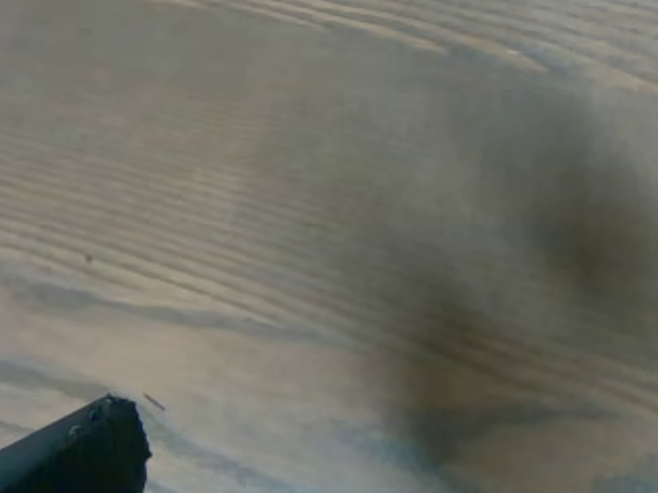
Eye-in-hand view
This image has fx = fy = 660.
Prompt: Which has the larger depth value, the spot at pixel (125, 17) or the spot at pixel (416, 188)?
Response: the spot at pixel (125, 17)

Prompt: Is it more than 0.2 metres from the camera to the spot at pixel (363, 119)? (Y/N)
Response: Y

Prompt: Range to the spot at pixel (269, 223)?
Response: around 0.356 metres

Prompt: Depth reading at the spot at pixel (402, 331)?
Response: around 0.319 metres

Prompt: For this image, determine the depth of the spot at pixel (443, 326).
Response: around 0.316 metres

Prompt: From the spot at pixel (402, 331), how far is the spot at pixel (125, 17)?
Response: around 0.271 metres

Prompt: how far away is the spot at pixel (23, 414) from the camera in this shot
Response: around 0.342 metres

